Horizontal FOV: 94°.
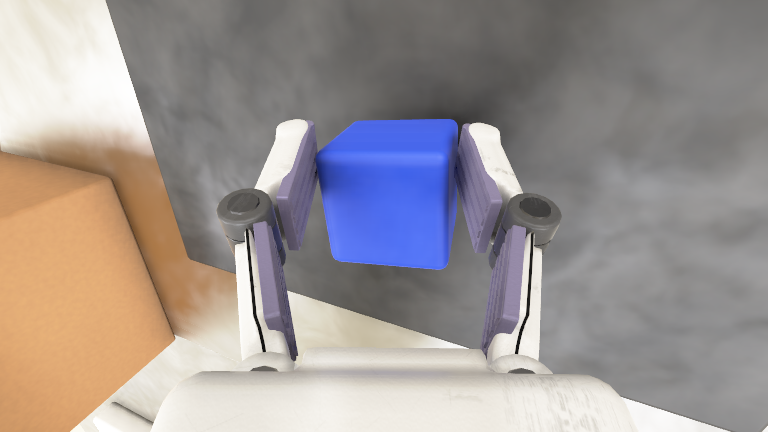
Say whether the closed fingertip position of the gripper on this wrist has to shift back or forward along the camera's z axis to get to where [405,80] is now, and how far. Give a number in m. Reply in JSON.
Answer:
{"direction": "forward", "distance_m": 0.045}

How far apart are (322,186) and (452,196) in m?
0.05

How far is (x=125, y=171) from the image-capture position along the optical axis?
35.7 centimetres

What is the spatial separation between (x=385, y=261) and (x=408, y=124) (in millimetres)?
60

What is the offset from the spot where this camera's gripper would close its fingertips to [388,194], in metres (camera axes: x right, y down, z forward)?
(0.000, 0.010, -0.003)

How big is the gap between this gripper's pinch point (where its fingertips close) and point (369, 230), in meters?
0.03

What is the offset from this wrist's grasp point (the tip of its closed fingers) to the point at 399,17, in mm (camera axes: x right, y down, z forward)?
(6, -74, 33)

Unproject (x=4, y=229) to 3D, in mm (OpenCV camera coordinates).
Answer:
(-313, 11, 298)

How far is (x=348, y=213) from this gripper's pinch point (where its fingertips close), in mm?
24

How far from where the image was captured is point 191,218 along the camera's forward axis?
0.989 feet

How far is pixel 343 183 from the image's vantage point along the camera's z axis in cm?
13.5

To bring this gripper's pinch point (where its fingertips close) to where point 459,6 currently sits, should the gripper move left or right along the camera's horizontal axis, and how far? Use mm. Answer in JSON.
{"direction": "right", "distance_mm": 31}

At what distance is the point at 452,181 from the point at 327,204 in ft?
0.16

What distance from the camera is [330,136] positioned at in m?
0.21

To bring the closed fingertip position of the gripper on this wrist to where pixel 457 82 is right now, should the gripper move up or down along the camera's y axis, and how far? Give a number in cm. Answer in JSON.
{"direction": "up", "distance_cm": 4.5}

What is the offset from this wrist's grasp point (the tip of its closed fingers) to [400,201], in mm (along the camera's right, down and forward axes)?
(5, 13, -3)

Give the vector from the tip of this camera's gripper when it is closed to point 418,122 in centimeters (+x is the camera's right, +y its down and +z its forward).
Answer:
(1.4, -2.3, 2.3)

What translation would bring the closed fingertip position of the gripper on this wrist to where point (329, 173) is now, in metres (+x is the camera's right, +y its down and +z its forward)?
(-0.022, 0.002, -0.001)

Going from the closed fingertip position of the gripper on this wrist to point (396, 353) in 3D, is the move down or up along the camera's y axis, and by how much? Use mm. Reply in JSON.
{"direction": "down", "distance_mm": 42}

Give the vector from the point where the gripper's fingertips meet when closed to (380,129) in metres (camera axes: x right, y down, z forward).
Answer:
(-0.003, -0.018, 0.018)
